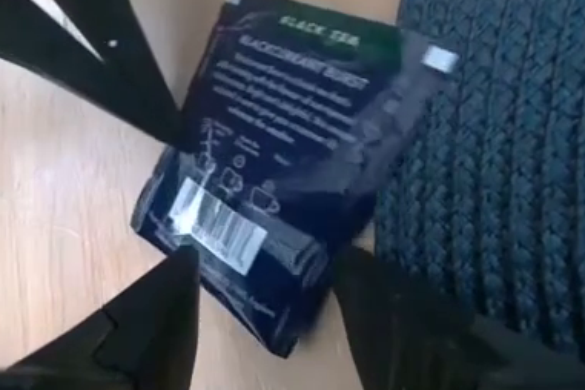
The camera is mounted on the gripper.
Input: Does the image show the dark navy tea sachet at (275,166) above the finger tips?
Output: yes
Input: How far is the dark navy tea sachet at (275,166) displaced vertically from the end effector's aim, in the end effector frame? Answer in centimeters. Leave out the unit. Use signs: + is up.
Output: 2.1
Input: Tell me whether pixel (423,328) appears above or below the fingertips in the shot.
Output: below
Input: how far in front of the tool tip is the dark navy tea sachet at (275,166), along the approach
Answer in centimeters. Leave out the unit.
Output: 1.6
